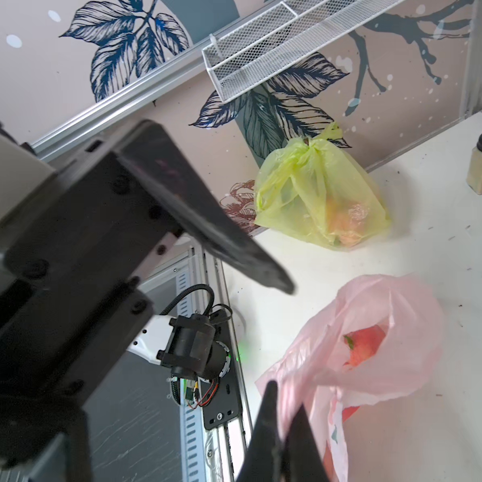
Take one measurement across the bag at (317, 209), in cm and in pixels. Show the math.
True span: about 21.4 cm
Endpoints: (286, 146), (337, 247)
Span in pixels = sqrt((337 - 286)^2 + (247 - 146)^2) = 113 px
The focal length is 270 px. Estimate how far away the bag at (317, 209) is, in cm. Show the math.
Distance = focal length * true span / span in pixels = 270 * 21.4 / 113 = 51.1 cm
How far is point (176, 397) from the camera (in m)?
0.526
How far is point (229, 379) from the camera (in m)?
0.501
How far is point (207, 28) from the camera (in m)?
0.446
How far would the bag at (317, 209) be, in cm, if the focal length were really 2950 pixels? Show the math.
Distance = focal length * true span / span in pixels = 2950 * 21.4 / 113 = 558.7 cm
